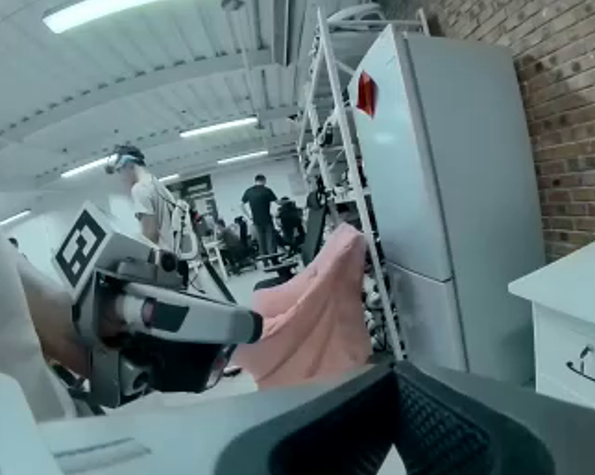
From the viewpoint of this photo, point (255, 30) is 111.8 inches away.
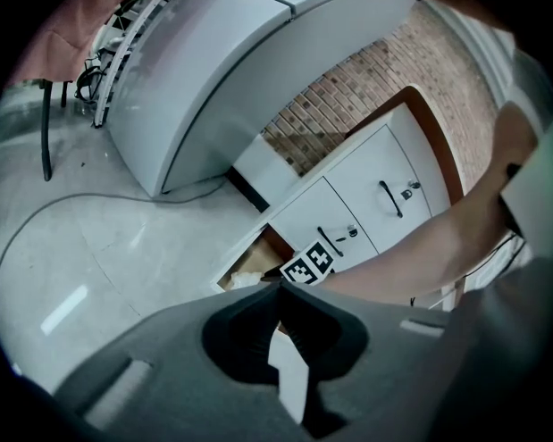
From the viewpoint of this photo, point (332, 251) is 14.3 inches away.
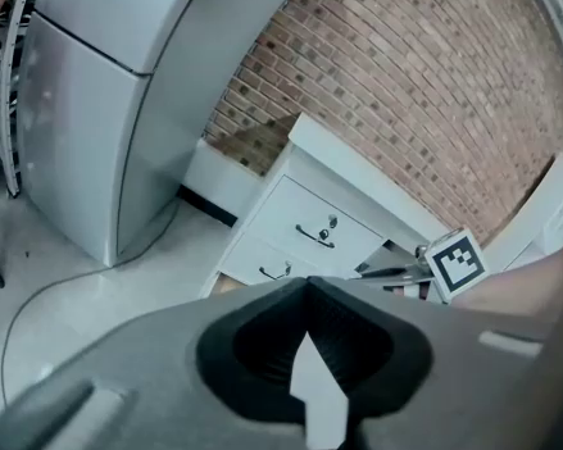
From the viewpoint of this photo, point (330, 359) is 4.0 inches away.
